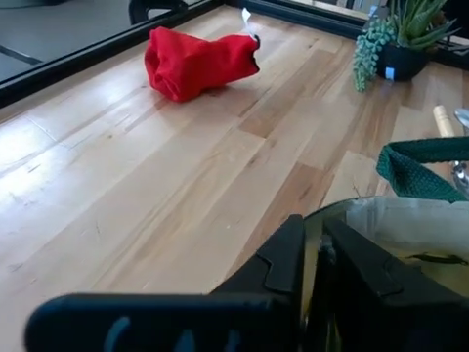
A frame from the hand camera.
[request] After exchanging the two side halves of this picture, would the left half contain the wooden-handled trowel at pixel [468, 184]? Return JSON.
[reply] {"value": "yes"}
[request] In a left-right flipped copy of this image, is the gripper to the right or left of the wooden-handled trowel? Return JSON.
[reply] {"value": "right"}
